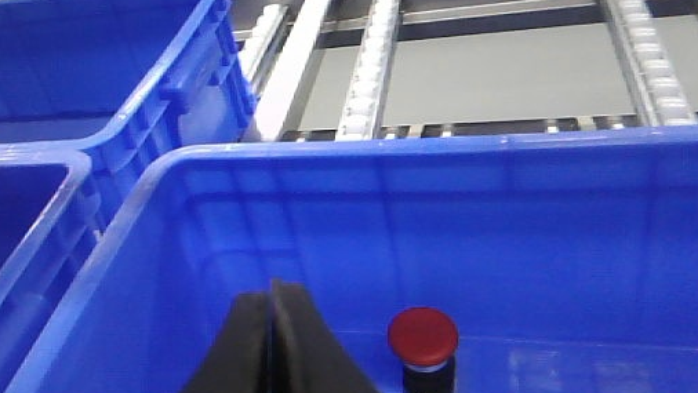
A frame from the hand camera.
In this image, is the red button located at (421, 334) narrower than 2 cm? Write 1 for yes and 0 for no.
0
